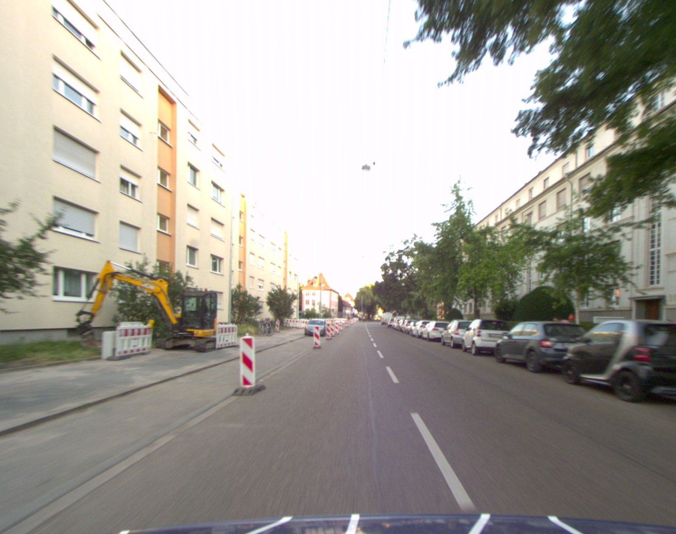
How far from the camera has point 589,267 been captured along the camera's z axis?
16828mm

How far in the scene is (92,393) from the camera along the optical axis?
26.1ft

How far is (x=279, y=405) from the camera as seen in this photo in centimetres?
725

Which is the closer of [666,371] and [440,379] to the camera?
[666,371]

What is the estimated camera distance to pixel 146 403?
7344 millimetres

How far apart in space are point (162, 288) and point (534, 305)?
23278 millimetres

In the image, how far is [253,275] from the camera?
1815 inches

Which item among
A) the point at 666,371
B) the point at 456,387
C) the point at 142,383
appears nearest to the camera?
the point at 666,371

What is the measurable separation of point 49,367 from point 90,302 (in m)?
7.91

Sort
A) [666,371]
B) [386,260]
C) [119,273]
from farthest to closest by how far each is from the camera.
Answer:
[386,260]
[119,273]
[666,371]

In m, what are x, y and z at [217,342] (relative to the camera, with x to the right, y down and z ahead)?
(-5.27, 3.36, 16.88)

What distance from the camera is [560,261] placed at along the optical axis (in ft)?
59.3

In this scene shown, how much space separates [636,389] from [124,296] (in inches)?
825

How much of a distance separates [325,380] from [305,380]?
0.55m

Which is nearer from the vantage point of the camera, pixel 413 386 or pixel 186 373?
pixel 413 386

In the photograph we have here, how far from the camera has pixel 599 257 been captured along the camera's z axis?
16518 mm

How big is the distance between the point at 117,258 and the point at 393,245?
4289cm

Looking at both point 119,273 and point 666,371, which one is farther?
point 119,273

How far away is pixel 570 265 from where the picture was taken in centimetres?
1695

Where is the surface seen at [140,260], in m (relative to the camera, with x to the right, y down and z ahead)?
(-10.47, -0.21, 21.37)

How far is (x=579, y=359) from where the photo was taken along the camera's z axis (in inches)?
317

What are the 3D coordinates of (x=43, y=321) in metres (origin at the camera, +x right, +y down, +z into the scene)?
(-11.27, 2.18, 15.19)

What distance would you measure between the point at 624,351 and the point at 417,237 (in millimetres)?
51993
